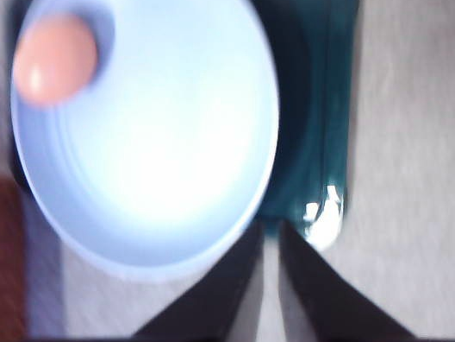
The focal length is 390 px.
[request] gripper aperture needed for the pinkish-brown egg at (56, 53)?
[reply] 5.3 centimeters
